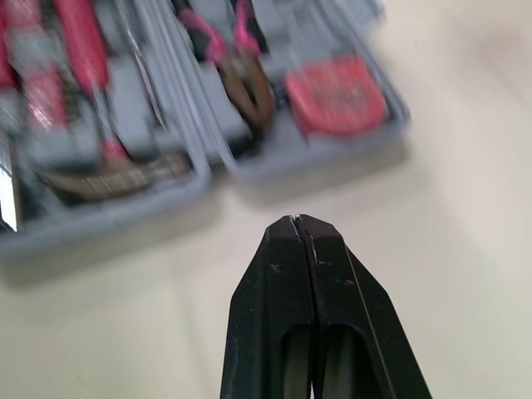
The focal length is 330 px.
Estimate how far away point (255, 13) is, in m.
0.23
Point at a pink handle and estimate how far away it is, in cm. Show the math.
Location: (86, 47)
Edges: (67, 49), (102, 39)
Apparent size = √((102 − 67)² + (49 − 39)²) = 36 px
Physical size ≈ 2.2 cm
Distance from the camera = focal length × physical size / apparent size = 330 × 2.2 / 36 = 20.2 cm
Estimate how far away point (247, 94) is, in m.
0.20
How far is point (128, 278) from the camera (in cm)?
16.0
